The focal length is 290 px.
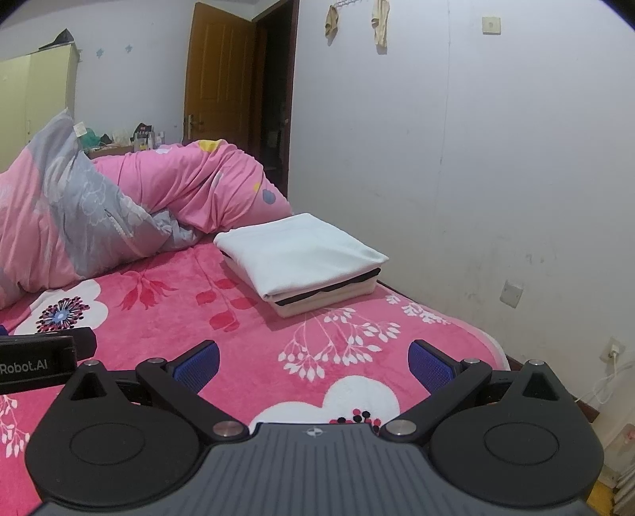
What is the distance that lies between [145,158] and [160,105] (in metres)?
1.789

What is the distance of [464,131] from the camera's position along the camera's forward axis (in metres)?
0.940

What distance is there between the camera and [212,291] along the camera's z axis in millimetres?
569

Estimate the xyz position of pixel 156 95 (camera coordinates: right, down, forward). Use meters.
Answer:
(-1.300, -1.434, 1.842)

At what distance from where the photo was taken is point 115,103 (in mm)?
1641

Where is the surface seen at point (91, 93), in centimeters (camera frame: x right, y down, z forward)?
(-172.4, -136.7, 146.9)

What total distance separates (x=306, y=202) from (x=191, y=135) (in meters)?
0.998

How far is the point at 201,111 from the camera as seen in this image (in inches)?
72.75

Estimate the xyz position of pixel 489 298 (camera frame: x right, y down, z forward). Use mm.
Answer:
(674, 104, 1020)

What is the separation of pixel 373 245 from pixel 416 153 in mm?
530

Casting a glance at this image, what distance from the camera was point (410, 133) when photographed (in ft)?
3.781

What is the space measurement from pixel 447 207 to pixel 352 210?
588mm

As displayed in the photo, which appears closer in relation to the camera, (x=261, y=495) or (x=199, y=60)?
(x=261, y=495)

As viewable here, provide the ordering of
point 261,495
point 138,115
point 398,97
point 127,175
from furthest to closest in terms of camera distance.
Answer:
point 138,115 > point 398,97 > point 127,175 > point 261,495

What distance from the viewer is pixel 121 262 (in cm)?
60.4

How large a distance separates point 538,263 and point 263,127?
245.0cm

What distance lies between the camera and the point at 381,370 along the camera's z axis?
392mm

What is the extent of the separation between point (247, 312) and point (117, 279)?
0.338 meters

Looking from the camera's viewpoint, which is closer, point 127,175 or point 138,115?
point 127,175

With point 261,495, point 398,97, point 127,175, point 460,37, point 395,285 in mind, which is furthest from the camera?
point 395,285

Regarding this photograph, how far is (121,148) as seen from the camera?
1.693 metres

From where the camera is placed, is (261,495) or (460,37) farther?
(460,37)

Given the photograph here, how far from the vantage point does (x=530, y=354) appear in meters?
0.883
